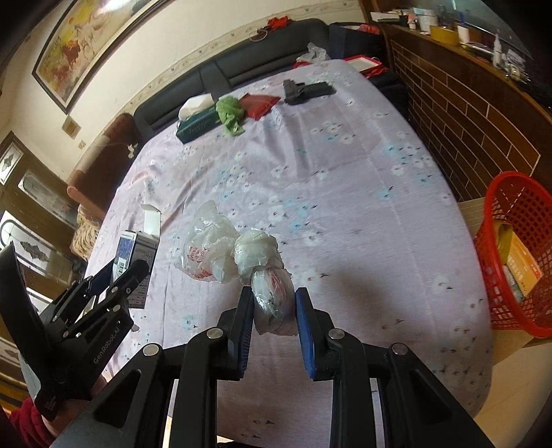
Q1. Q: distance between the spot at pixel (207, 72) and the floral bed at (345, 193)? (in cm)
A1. The spot at pixel (207, 72) and the floral bed at (345, 193) sit about 155.3 cm from each other.

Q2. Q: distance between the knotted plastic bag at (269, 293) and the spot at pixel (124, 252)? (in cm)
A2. The knotted plastic bag at (269, 293) and the spot at pixel (124, 252) sit about 14.8 cm from each other.

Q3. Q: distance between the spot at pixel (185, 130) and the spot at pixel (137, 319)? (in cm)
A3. The spot at pixel (185, 130) and the spot at pixel (137, 319) sit about 48.5 cm from each other.

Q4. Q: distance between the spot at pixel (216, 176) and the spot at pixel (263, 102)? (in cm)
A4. The spot at pixel (216, 176) and the spot at pixel (263, 102) sit about 22.9 cm from each other.

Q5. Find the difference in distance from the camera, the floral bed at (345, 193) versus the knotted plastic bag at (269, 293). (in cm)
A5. From the camera, the floral bed at (345, 193) is more distant than the knotted plastic bag at (269, 293) by 14.8 cm.

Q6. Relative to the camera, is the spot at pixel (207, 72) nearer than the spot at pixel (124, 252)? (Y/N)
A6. N

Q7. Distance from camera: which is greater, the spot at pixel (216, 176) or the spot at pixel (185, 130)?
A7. In terms of distance to the camera, between the spot at pixel (216, 176) and the spot at pixel (185, 130) the larger belongs to the spot at pixel (185, 130).

